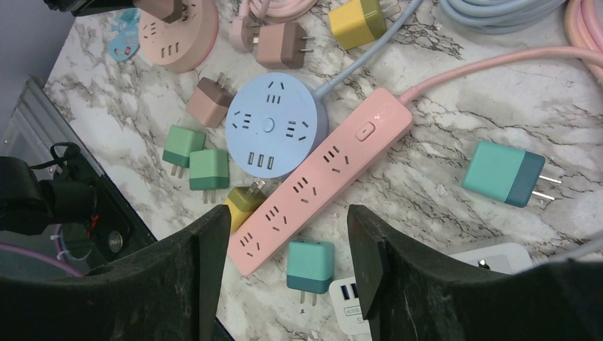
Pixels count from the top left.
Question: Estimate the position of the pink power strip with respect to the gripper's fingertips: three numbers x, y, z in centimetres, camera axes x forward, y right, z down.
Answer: (11.9, 7.1, -6.1)

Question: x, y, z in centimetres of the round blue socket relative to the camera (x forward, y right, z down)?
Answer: (30.8, -2.6, -5.2)

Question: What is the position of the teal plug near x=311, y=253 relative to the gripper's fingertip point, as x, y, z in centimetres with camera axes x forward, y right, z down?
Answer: (14.2, 1.4, 5.9)

